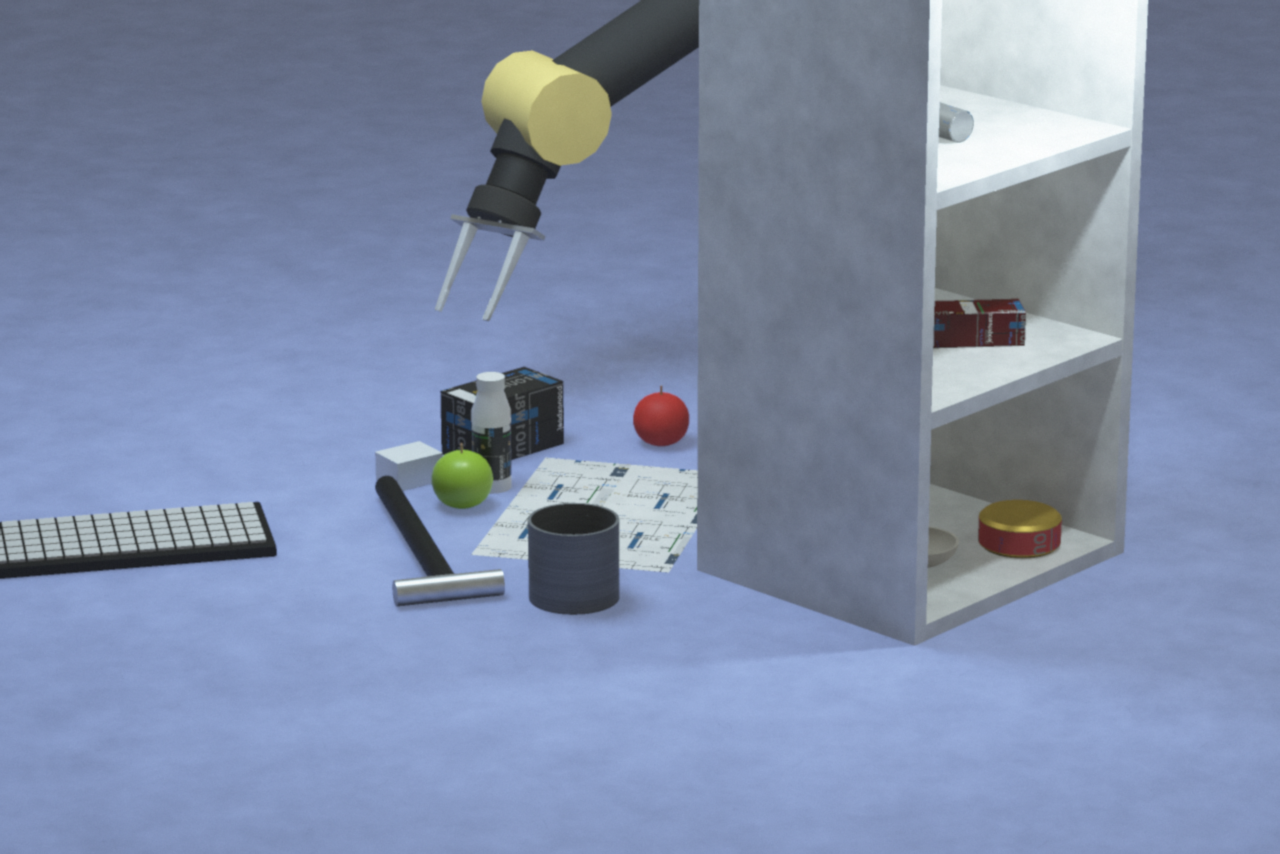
What's the distance from my viewpoint to the hammer at pixel (x=431, y=559)? Tell me briefly.
Maybe 4.05 meters.

Find the depth of the box at pixel (x=526, y=406). Tell me briefly.
The depth is 4.39 meters.

Estimate how far from the lens the block at pixel (x=407, y=464) is. Tell me briefly.
Its depth is about 4.30 meters.

I'd like the distance from the camera to the can at pixel (x=1019, y=529). Tell me briefly.
Around 4.06 meters.

Ranking the point at (x=39, y=375) and the point at (x=396, y=586) by distance from the camera, which comes out farther? Tell me briefly.
The point at (x=39, y=375) is farther.

